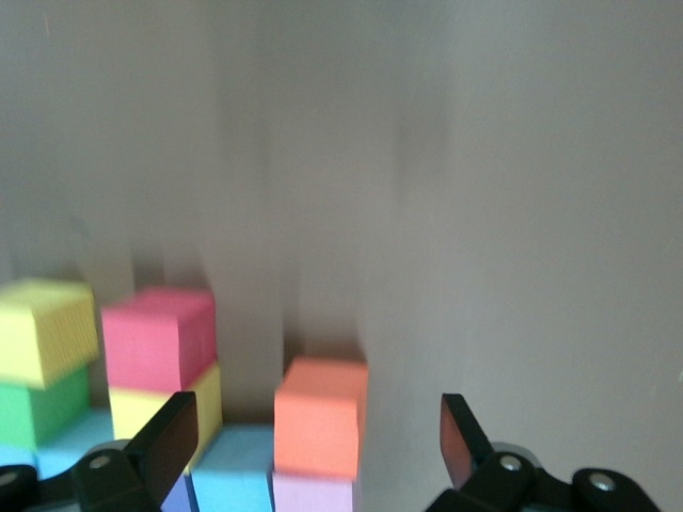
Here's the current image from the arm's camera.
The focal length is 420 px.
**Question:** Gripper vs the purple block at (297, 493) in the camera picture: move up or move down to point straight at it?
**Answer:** down

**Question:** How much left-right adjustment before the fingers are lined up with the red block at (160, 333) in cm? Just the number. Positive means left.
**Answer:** 12.0

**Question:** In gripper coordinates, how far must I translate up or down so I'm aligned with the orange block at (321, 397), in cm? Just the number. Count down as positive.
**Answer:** 3.8

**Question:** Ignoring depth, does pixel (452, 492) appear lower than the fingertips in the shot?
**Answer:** yes

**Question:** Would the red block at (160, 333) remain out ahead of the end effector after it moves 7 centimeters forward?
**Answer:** yes

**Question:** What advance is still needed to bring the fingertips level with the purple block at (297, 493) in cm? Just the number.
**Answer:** 11.0

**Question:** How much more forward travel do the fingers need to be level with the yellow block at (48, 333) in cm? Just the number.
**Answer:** 15.5

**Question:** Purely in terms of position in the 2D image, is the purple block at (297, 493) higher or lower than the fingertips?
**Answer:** lower

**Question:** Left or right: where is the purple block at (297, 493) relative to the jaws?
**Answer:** left

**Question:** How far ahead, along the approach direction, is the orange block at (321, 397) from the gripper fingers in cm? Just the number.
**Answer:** 10.6

